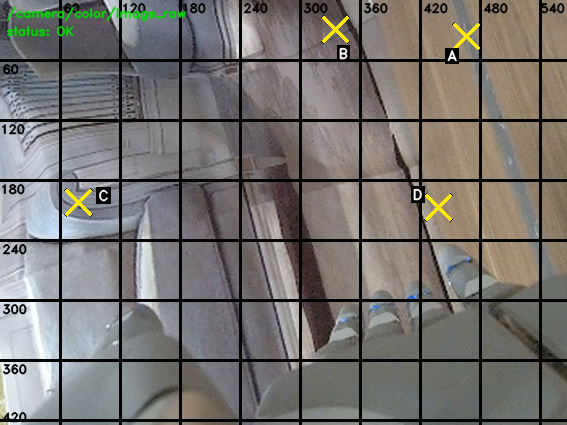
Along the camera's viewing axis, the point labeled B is 60.1cm out.
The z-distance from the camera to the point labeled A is 26.9cm.
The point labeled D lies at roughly 46.9cm from the camera.
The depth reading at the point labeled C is 49.5cm.
